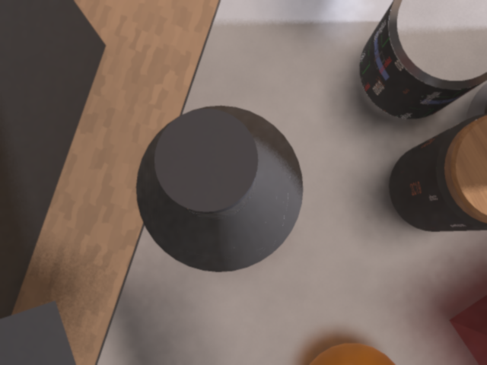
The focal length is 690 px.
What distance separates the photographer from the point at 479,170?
355 mm

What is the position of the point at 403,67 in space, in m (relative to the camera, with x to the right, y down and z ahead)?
(0.093, -0.067, 0.402)

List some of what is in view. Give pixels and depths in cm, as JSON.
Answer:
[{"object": "bottle", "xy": [215, 180], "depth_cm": 20.0}]

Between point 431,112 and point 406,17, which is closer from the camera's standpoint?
point 406,17

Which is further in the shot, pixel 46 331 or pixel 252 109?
pixel 252 109

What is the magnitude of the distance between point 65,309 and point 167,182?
1.12 metres

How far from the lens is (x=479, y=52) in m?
0.40

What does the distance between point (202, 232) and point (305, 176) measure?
23.7 cm

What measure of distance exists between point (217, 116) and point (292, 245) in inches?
12.08

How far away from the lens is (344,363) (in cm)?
43.8

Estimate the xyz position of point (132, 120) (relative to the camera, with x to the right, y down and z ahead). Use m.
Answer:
(-0.205, -0.115, 1.283)

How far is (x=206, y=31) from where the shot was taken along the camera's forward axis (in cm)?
129.6

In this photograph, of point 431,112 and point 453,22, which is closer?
point 453,22

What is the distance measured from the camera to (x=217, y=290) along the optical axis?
0.50 m

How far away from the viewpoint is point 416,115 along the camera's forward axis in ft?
1.59

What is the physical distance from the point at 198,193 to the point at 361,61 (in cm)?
32.6

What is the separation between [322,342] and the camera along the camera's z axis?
0.49 metres

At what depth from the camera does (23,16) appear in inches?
34.80
